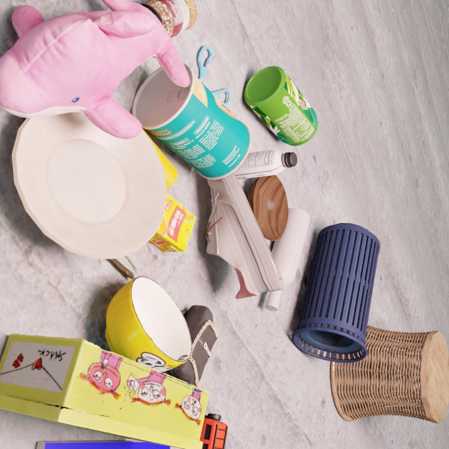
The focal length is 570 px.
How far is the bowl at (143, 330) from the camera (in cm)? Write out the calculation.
Edge pixels: (148, 277), (148, 366)
Real span ≈ 10.7 cm
Span in the image = 366 - 277 = 89 px
Depth = focal length × real span / span in the image = 570 × 10.7 / 89 = 68.5 cm
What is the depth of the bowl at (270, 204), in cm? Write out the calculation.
Edge pixels: (256, 178), (280, 238)
Real span ≈ 11.1 cm
Span in the image = √((280 - 256)² + (238 - 178)²) = 65 px
Depth = focal length × real span / span in the image = 570 × 11.1 / 65 = 97.3 cm
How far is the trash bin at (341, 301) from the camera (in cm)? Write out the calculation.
Edge pixels: (360, 225), (324, 360)
Real span ≈ 27.1 cm
Span in the image = √((360 - 324)² + (360 - 225)²) = 140 px
Depth = focal length × real span / span in the image = 570 × 27.1 / 140 = 110.3 cm
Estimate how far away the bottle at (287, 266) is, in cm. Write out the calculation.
Edge pixels: (300, 209), (269, 310)
Real span ≈ 19.0 cm
Span in the image = √((300 - 269)² + (310 - 209)²) = 106 px
Depth = focal length × real span / span in the image = 570 × 19.0 / 106 = 102.2 cm
